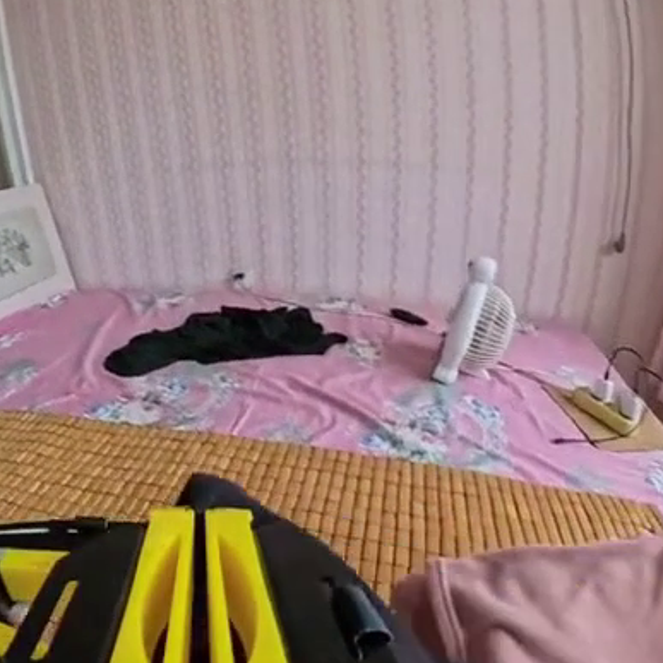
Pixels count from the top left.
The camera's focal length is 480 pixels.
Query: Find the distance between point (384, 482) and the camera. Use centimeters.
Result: 76.0
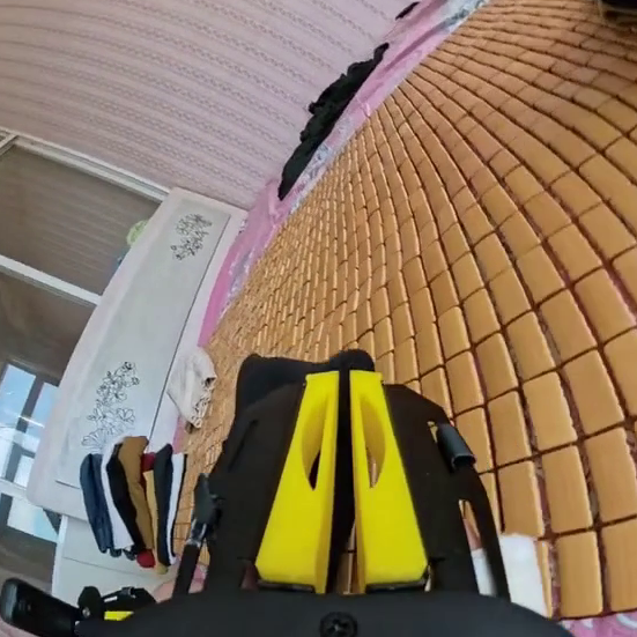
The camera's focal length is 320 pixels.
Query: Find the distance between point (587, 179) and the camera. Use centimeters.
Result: 14.0
